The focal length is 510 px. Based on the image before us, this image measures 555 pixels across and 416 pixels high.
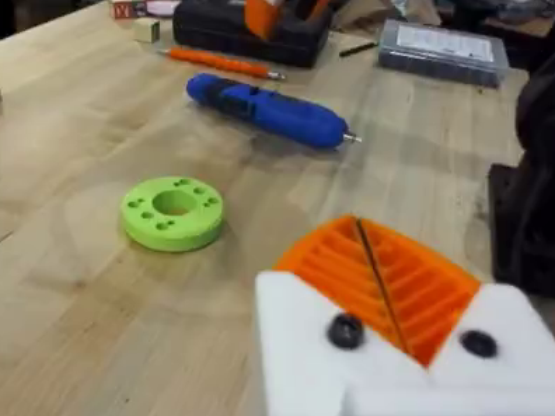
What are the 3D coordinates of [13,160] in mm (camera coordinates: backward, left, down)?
(-488, 263, -48)

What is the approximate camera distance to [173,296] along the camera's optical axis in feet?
1.229

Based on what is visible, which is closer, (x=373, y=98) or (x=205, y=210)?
(x=205, y=210)

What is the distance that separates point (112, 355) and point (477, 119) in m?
0.575

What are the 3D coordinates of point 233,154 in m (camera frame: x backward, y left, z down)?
(-0.553, 0.048, -0.058)

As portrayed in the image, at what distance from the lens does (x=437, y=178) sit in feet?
1.865

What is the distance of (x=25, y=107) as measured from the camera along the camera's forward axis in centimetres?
57.9

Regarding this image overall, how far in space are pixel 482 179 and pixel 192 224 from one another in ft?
1.112

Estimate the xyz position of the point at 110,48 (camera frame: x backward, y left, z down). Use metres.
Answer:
(-0.768, 0.258, -0.246)

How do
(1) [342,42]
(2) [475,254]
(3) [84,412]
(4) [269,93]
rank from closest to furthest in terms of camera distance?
1. (3) [84,412]
2. (2) [475,254]
3. (4) [269,93]
4. (1) [342,42]

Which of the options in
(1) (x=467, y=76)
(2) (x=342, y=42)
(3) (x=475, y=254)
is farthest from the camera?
(2) (x=342, y=42)

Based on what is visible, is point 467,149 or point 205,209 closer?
point 205,209

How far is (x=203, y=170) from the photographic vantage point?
20.45 inches

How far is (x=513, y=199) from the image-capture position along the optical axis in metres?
0.471

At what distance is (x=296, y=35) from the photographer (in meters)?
0.762

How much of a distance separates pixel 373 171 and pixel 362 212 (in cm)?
8.1

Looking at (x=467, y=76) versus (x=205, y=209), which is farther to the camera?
(x=467, y=76)

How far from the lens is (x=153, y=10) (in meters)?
0.907

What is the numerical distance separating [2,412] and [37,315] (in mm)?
73

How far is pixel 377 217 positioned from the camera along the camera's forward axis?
494 mm

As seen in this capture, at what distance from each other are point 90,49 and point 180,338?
567mm

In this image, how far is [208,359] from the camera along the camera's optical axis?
0.335 metres

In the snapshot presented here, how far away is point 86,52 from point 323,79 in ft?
1.166
